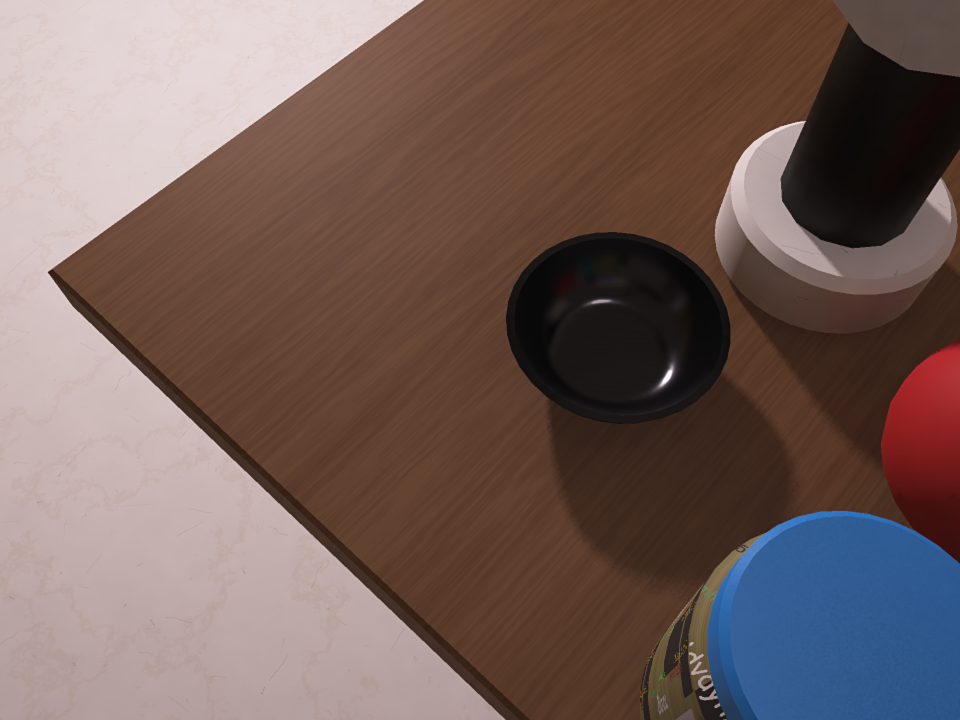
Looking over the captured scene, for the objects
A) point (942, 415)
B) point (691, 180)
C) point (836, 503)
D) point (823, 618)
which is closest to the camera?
point (823, 618)

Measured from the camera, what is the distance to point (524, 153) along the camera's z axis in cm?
39.6

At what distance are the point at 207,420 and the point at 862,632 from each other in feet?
0.77

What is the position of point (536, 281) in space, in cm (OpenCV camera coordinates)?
(2.1, -3.0, 33.9)

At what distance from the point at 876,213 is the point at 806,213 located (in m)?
0.03

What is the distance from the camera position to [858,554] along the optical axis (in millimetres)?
203

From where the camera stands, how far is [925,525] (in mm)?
278

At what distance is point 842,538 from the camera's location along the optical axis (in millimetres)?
204

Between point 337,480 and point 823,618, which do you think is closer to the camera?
point 823,618

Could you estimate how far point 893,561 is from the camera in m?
0.20

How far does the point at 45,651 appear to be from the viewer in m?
0.94

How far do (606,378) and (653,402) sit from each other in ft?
0.07

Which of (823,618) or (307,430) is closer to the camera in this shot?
(823,618)

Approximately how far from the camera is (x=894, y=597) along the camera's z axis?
19.8 cm

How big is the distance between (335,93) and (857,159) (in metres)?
0.23

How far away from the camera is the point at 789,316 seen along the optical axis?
1.129 ft

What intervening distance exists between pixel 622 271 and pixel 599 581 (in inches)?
4.73

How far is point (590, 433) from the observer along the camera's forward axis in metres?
0.33

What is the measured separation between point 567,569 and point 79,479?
34.52 inches

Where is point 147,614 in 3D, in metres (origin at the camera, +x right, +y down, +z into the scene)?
(-0.354, 0.271, 0.953)

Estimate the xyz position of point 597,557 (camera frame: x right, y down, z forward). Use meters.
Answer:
(0.040, 0.068, 0.306)

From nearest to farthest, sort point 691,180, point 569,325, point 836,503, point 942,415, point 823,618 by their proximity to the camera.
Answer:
point 823,618 < point 942,415 < point 836,503 < point 569,325 < point 691,180

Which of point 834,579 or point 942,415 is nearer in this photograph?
point 834,579
